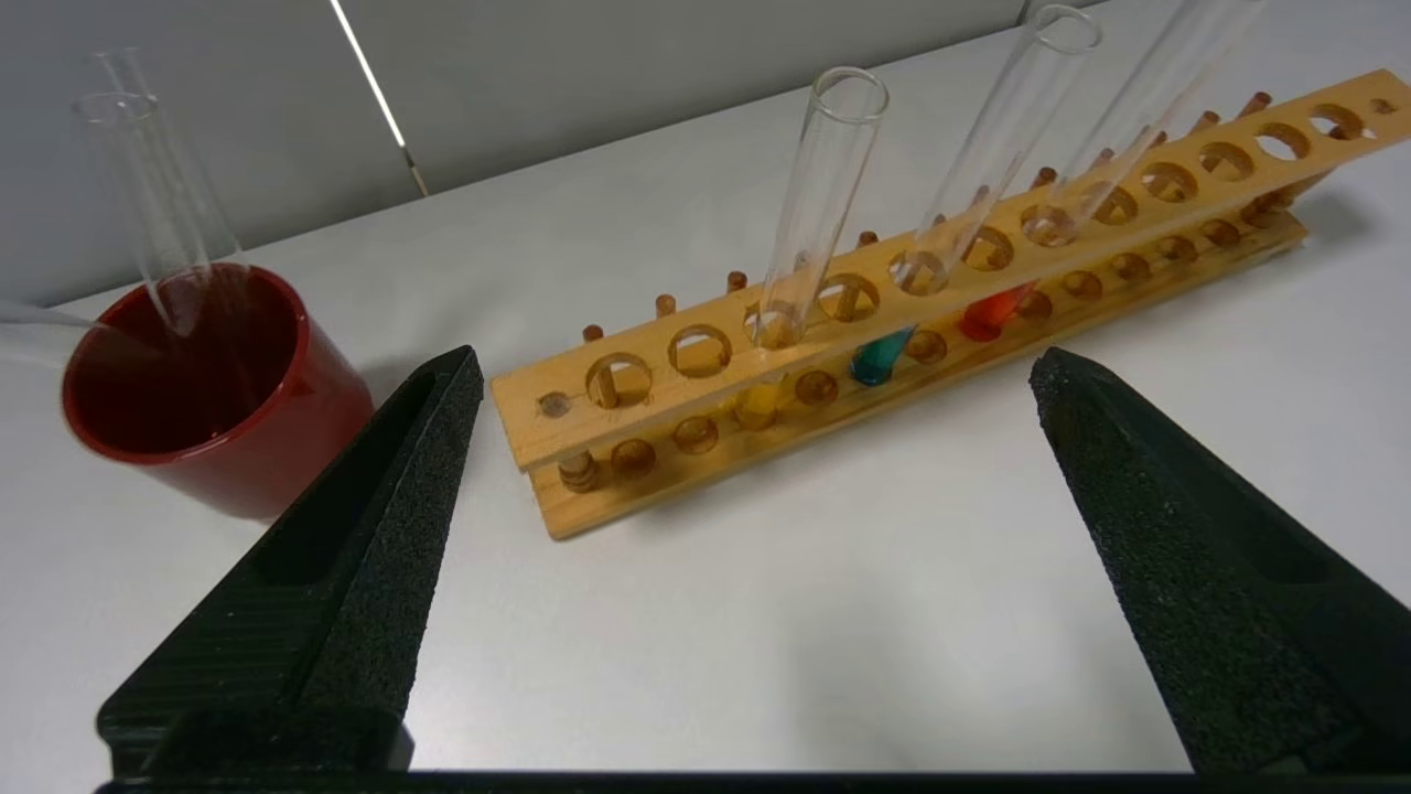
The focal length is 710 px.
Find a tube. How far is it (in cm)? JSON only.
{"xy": [850, 97], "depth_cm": 17.3}
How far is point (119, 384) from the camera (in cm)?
25.6
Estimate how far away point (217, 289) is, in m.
0.265
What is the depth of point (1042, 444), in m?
0.327
